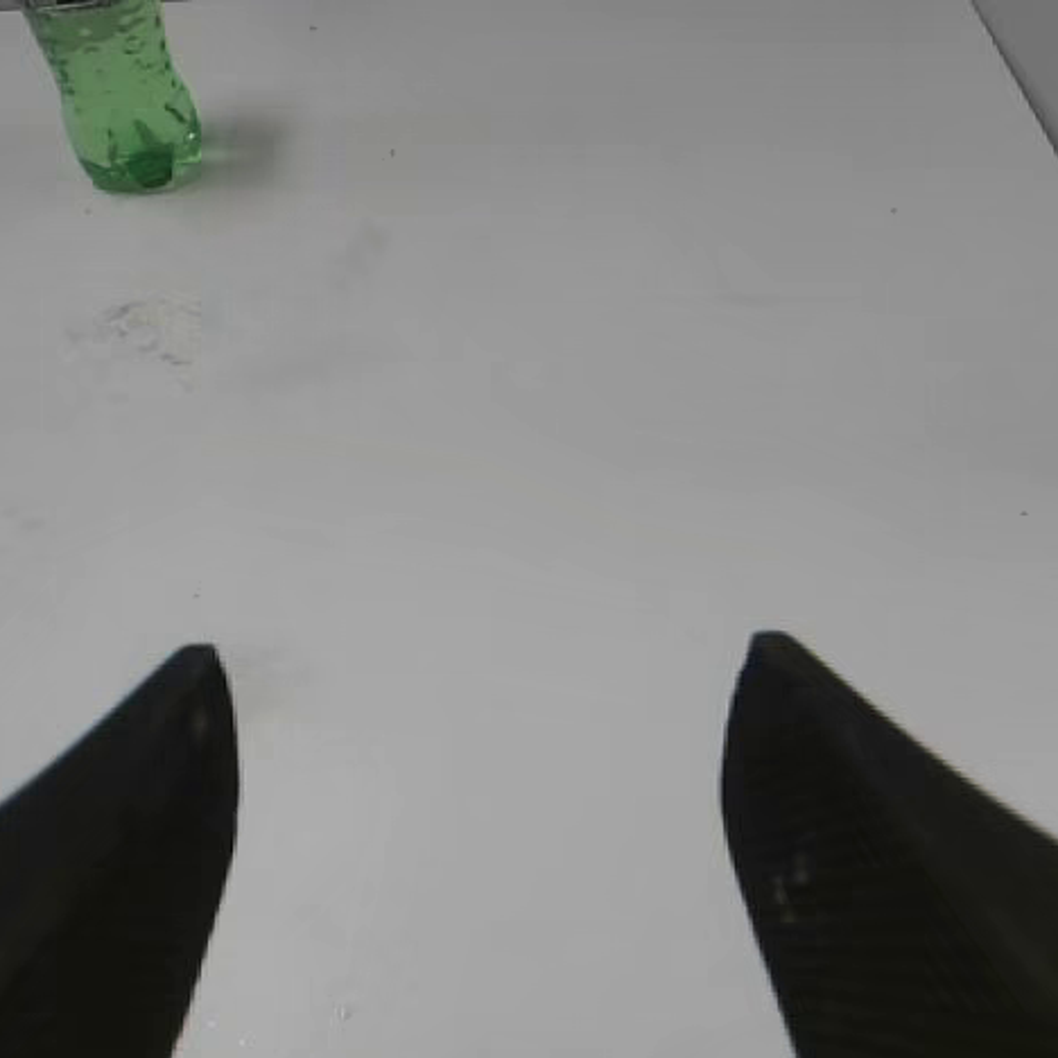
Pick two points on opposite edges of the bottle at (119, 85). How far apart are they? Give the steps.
True size: about 5.2 cm
Edge pixels: (61, 105), (172, 68)
Size in pixels = sqrt((172 - 61)^2 + (105 - 68)^2) = 117 px
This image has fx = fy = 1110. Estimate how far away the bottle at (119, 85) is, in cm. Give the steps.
Distance = focal length * true size / size in pixels = 1110 * 5.2 / 117 = 49.3 cm
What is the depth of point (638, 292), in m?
0.48
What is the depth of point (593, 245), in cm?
50.2
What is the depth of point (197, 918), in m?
0.11
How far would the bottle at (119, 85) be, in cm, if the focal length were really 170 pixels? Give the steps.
Distance = focal length * true size / size in pixels = 170 * 5.2 / 117 = 7.6 cm
